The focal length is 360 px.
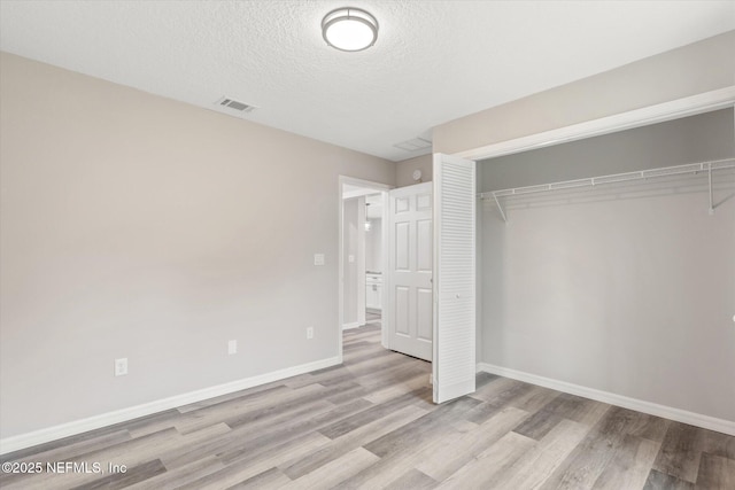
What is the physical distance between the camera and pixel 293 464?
2.29 metres

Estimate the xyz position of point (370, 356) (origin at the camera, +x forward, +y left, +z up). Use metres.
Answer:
(4.70, -0.04, -1.45)

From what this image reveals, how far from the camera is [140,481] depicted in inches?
82.9

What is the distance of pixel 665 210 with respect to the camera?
293 centimetres

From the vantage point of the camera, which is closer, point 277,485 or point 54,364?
point 277,485

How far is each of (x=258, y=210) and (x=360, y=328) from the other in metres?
3.48

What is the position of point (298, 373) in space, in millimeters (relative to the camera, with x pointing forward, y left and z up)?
(3959, 762, -1410)

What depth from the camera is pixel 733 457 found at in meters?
2.32

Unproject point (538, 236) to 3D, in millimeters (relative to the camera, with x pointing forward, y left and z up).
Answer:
(3721, -1757, 83)

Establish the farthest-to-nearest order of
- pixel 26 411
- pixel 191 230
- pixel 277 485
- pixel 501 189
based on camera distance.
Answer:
1. pixel 501 189
2. pixel 191 230
3. pixel 26 411
4. pixel 277 485

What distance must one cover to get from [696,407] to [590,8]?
2952 mm

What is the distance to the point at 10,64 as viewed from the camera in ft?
7.98

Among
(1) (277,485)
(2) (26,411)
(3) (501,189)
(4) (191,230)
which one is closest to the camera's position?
(1) (277,485)

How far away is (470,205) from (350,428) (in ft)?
7.33

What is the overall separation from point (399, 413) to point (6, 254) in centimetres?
305

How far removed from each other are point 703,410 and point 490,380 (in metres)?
1.66

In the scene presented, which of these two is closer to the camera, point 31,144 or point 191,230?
point 31,144

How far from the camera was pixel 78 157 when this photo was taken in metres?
2.69

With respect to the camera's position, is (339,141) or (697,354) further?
(339,141)

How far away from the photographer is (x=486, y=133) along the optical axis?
332 cm

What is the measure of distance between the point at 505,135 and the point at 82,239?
3501 millimetres

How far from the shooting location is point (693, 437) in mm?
2570

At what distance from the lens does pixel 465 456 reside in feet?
7.82
